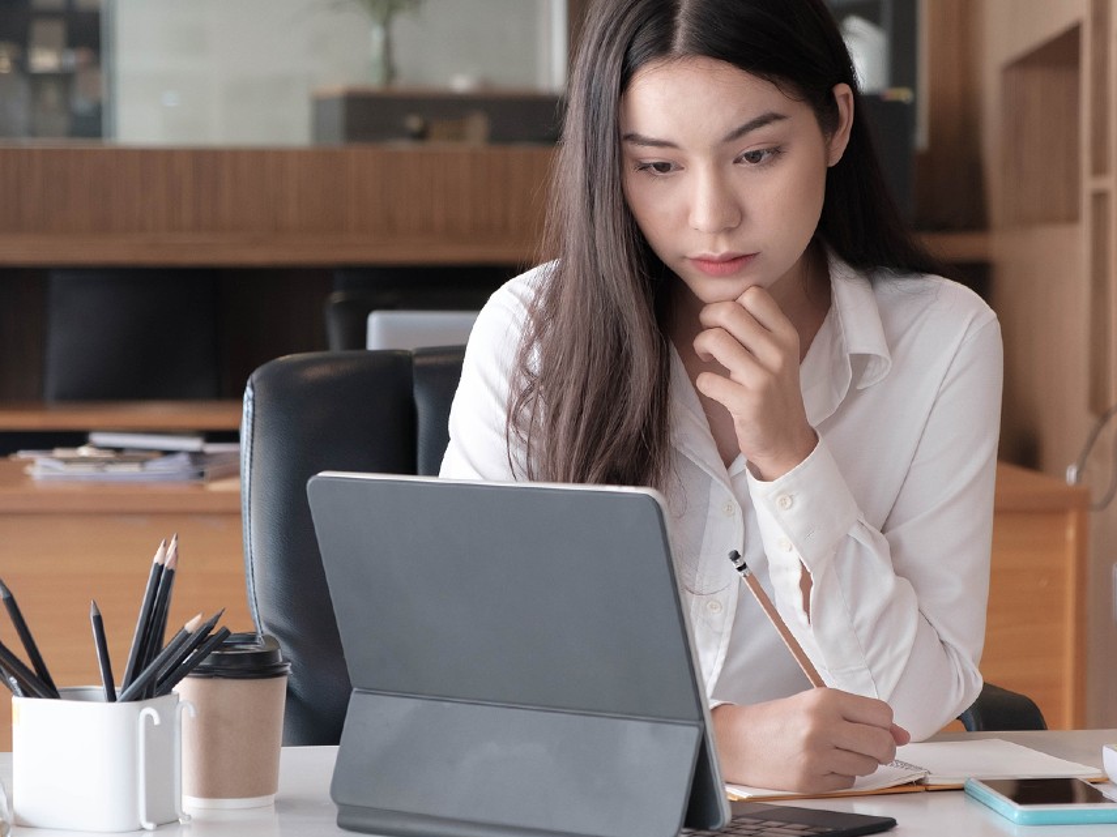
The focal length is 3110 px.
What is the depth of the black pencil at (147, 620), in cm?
186.5
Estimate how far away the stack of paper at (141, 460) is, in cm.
356.7
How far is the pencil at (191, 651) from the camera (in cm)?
186.1
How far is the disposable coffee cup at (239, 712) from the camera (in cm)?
190.2
